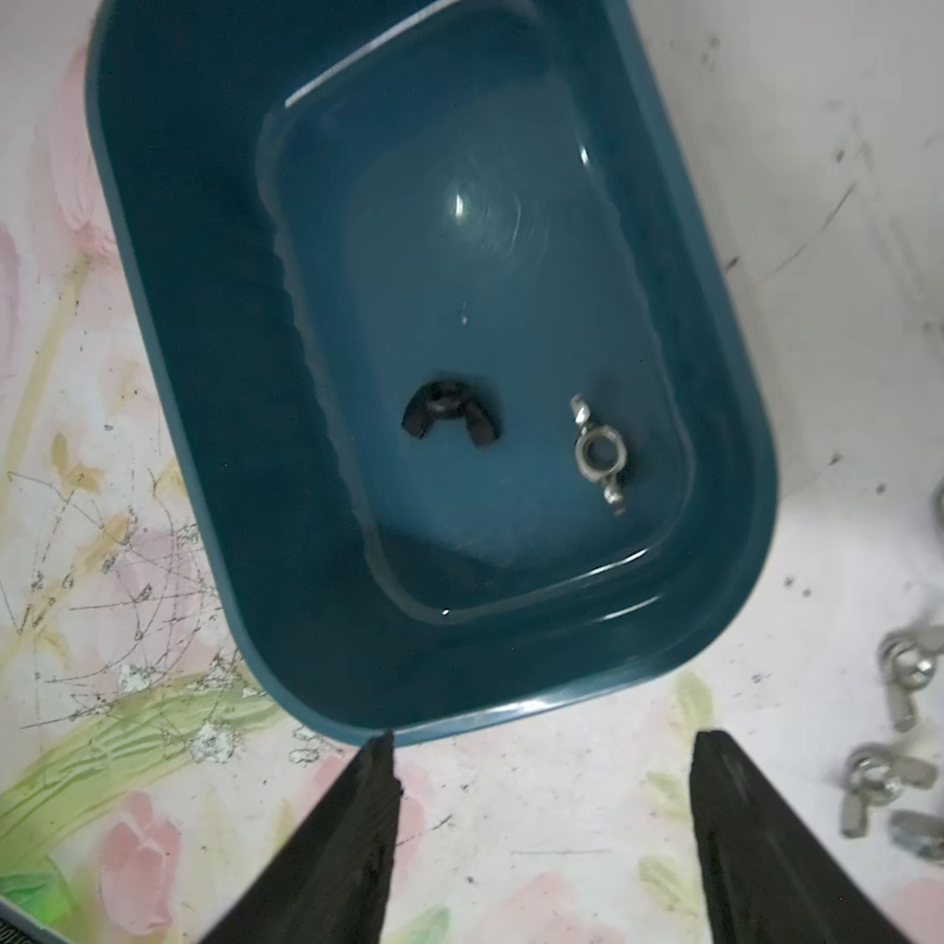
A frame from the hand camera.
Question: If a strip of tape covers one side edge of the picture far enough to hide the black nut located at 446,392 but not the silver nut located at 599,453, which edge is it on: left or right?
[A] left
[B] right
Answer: A

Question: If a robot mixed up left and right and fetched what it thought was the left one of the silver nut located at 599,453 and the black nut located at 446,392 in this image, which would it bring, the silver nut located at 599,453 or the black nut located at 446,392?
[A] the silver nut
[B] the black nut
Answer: A

